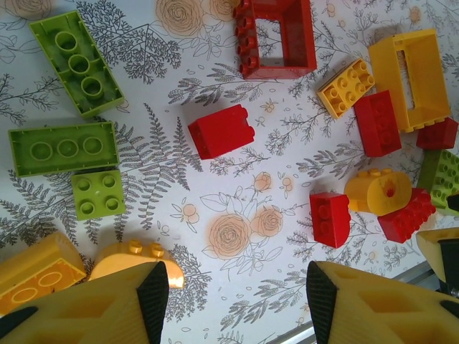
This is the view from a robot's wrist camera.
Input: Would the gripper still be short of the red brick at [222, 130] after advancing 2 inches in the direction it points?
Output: Yep
